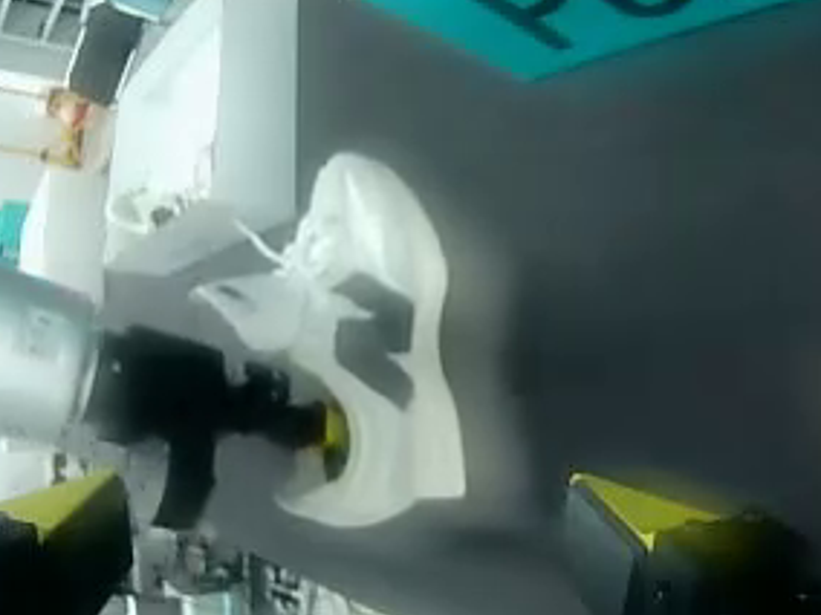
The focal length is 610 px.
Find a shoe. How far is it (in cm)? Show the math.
Location: (351, 301)
Edges: (300, 226), (413, 501)
Size in the image = √((413 − 300)² + (501 − 226)²) = 297 px
True size ≈ 22.0 cm
Distance from the camera = focal length × true size / size in the image = 610 × 22.0 / 297 = 45.2 cm
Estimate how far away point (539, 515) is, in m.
0.362
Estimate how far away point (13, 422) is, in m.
0.294
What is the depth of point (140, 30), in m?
1.658
